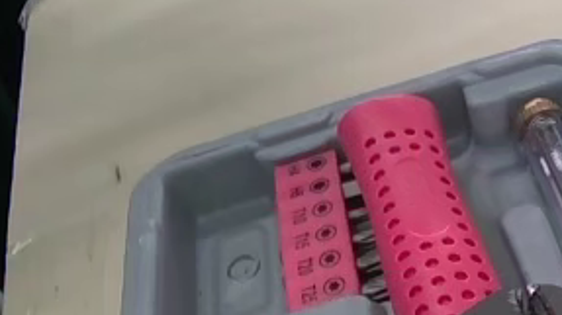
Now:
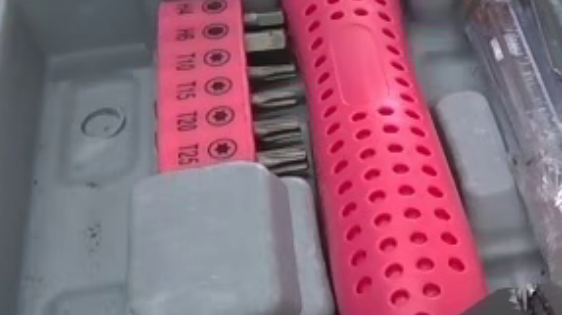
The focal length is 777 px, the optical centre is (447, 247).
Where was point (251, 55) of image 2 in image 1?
[348, 201]
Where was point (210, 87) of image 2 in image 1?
[320, 234]
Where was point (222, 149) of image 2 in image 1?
[334, 286]
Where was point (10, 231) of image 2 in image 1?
out of view
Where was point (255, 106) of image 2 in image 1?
[355, 245]
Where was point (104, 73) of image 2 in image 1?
[240, 229]
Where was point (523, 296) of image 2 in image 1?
on the gripper
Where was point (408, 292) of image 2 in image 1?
out of view
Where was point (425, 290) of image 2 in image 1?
out of view
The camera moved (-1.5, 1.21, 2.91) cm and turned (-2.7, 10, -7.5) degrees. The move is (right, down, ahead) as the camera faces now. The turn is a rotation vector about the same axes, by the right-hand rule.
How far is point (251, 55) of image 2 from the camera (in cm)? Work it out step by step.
In image 1: (348, 201)
Lens distortion: small
Without the rotation = (348, 201) rotated by (2.7, -10, 7.5) degrees = (215, 139)
Disparity in y = 139 - 55 = 84 px
Pixels from centre = 139 - 247 = -108 px
Depth = (focal length · move down - pixels from centre · move ahead) / disparity = (777 · 1.21 - (-108) · 2.91) / 84 = (940.17 - (-314.28)) / 84 = 1254.45 / 84 = 14.9 cm
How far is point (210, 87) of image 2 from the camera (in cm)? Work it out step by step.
In image 1: (320, 234)
Lens distortion: small
Without the rotation = (320, 234) rotated by (2.7, -10, 7.5) degrees = (180, 169)
Disparity in y = 169 - 87 = 82 px
Pixels from centre = 169 - 247 = -78 px
Depth = (focal length · move down - pixels from centre · move ahead) / disparity = (777 · 1.21 - (-78) · 2.91) / 82 = (940.17 - (-226.98)) / 82 = 1167.15 / 82 = 14.2 cm
